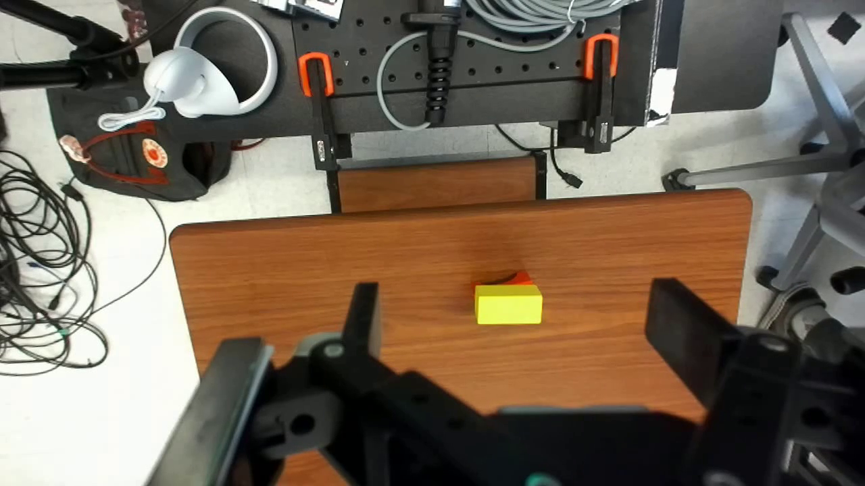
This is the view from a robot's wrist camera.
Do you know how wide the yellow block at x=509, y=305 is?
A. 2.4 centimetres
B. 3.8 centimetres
B
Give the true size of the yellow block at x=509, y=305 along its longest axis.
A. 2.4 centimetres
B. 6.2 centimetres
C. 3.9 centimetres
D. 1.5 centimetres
B
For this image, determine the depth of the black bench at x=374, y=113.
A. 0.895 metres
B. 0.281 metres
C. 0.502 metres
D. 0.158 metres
C
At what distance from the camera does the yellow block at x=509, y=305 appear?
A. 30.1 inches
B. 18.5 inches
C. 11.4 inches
B
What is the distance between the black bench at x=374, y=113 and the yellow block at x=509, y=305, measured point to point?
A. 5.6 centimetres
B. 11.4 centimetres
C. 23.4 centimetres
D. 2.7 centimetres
C
